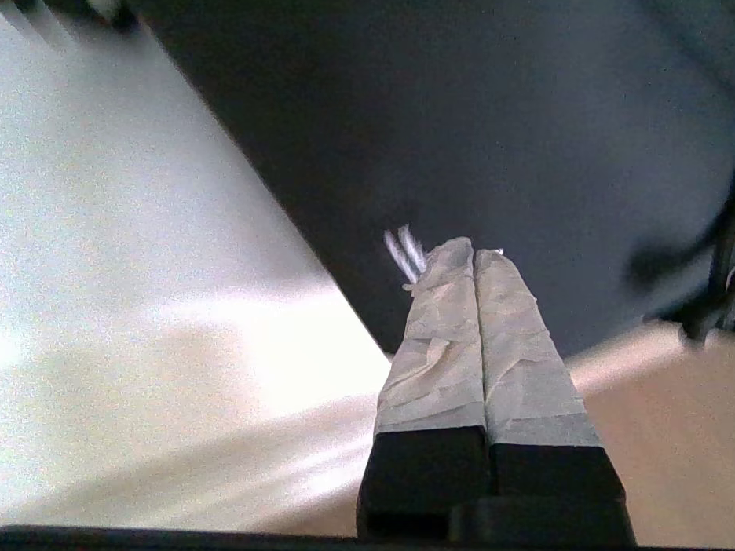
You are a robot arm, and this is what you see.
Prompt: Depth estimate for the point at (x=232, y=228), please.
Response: Approx. 273 mm

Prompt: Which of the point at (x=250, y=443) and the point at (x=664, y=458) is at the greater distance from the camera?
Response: The point at (x=664, y=458)

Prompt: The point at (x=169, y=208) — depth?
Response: Approx. 267 mm

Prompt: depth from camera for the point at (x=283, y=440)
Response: Approx. 647 mm

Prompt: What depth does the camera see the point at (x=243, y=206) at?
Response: Approx. 282 mm

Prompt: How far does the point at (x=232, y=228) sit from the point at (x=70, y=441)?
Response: Approx. 454 mm

